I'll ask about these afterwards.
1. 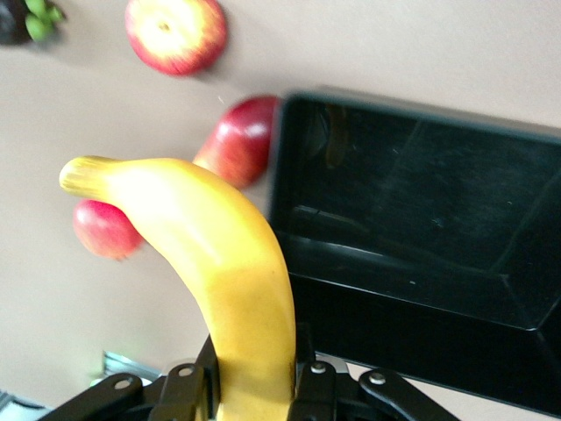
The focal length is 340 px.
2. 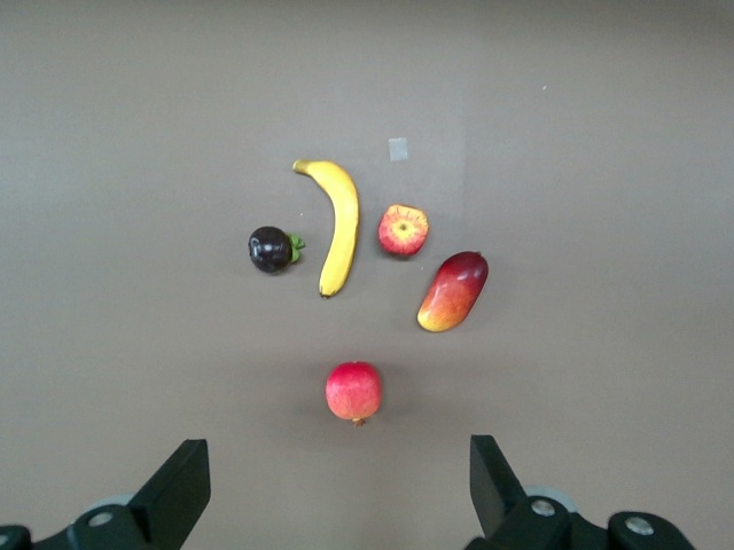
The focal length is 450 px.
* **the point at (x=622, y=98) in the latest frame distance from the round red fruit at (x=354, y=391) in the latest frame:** 536 millimetres.
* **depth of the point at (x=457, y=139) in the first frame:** 307 millimetres.
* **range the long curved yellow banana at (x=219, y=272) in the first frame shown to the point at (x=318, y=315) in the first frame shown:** 251 millimetres.
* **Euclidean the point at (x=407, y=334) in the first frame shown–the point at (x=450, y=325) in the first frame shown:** 64 millimetres.
